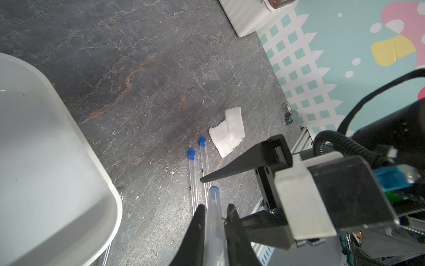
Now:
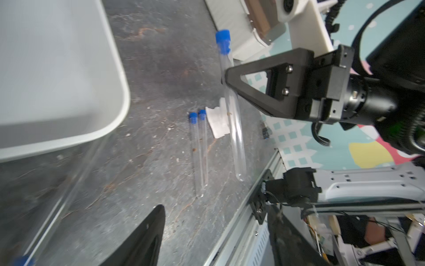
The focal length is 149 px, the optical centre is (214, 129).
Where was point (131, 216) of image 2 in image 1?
[152, 257]
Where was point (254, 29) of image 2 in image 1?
[264, 0]
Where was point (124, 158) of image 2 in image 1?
[138, 217]
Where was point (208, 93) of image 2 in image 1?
[212, 108]
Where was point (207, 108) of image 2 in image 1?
[211, 128]
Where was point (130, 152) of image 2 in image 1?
[142, 210]
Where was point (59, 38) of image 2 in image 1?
[62, 145]
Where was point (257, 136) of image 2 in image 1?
[276, 126]
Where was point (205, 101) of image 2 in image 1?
[209, 120]
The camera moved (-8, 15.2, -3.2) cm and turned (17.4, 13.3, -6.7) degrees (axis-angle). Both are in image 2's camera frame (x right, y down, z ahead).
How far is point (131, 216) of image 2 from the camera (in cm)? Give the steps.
In image 1: (152, 257)
Lens distortion: small, but non-square pixels can throw off triangulation
Depth: about 18.3 cm
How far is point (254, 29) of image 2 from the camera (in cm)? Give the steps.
In image 1: (264, 0)
Lens distortion: small, but non-square pixels can throw off triangulation
Depth: about 51.3 cm
